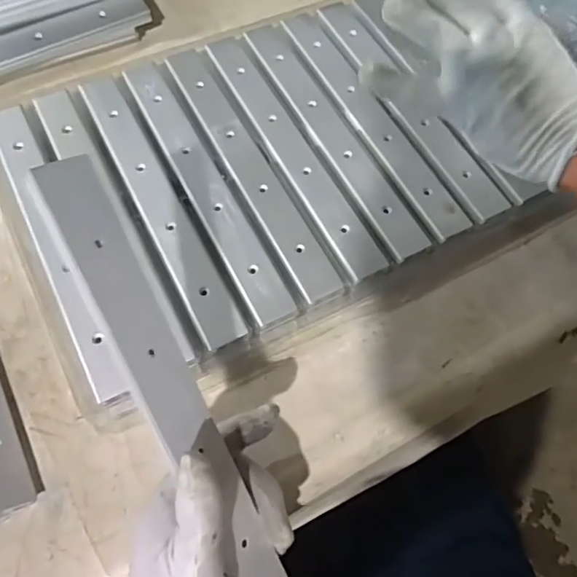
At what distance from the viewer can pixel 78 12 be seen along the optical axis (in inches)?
18.41

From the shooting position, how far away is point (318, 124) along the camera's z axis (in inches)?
17.46

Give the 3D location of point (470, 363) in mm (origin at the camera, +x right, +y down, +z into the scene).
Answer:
(137, 56, 398)

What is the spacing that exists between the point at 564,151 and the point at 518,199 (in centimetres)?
5.9

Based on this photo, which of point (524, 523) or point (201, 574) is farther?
point (524, 523)

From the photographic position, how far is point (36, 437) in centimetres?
36.0

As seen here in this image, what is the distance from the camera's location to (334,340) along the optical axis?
40.3 centimetres

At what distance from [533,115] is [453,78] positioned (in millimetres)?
62

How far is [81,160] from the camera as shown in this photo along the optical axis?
25.6 cm

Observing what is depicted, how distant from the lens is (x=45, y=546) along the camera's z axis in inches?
13.11

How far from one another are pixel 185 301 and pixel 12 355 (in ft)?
0.439

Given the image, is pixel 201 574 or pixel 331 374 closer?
pixel 201 574

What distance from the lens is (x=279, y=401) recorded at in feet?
1.240

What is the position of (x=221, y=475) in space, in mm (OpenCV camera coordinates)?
(-36, 101, 286)

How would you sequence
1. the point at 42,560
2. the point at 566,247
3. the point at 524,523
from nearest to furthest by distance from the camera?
the point at 42,560
the point at 566,247
the point at 524,523

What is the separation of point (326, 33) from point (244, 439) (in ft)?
1.217

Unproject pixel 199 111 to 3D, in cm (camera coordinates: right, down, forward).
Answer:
(-7.3, -14.7, 43.8)

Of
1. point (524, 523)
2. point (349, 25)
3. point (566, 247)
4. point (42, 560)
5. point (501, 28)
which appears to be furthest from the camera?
point (524, 523)

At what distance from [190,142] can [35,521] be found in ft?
0.960

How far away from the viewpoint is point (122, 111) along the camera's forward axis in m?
0.431

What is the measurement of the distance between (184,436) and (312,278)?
15.6 centimetres

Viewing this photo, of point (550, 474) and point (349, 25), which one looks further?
point (550, 474)

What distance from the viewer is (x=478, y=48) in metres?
0.372
